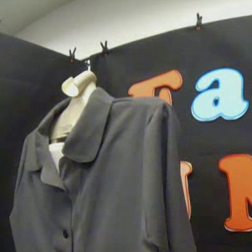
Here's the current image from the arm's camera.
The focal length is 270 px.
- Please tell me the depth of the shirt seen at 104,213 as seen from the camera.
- ~432 mm
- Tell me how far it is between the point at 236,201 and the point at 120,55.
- ~1106 mm
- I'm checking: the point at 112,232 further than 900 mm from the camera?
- no
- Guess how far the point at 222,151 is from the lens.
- ~1000 mm
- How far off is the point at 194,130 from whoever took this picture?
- ~1096 mm
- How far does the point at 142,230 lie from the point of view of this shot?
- ~349 mm
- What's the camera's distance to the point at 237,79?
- ~1036 mm
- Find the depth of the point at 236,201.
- ~923 mm
